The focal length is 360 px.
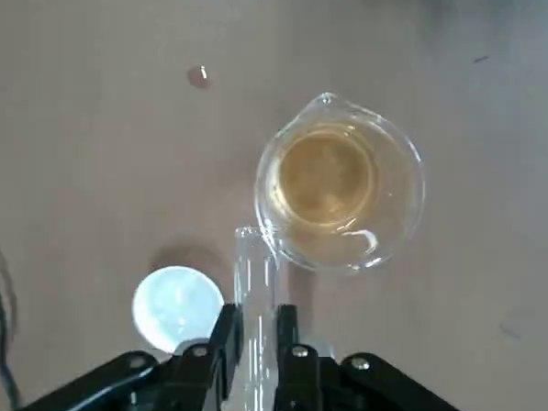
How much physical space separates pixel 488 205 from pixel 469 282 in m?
0.060

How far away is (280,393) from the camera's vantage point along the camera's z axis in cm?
8.2

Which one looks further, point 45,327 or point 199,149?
point 45,327

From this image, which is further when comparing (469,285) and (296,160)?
(469,285)

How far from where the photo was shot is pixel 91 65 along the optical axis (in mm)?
255

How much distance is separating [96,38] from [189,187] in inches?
4.83

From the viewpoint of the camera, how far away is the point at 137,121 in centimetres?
26.0

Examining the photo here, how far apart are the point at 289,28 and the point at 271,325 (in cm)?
19.6

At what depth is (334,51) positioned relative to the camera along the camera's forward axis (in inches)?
9.67

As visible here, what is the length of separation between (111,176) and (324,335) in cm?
20.5

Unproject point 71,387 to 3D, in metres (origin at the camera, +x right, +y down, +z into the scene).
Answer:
(-0.053, 0.048, 0.093)

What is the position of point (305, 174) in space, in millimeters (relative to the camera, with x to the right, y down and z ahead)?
(22, -21, 247)

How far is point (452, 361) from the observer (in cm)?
28.1

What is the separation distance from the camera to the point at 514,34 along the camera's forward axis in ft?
0.785

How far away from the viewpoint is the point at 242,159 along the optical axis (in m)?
0.260

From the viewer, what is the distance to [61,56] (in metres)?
0.255

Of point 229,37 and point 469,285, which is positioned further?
point 469,285
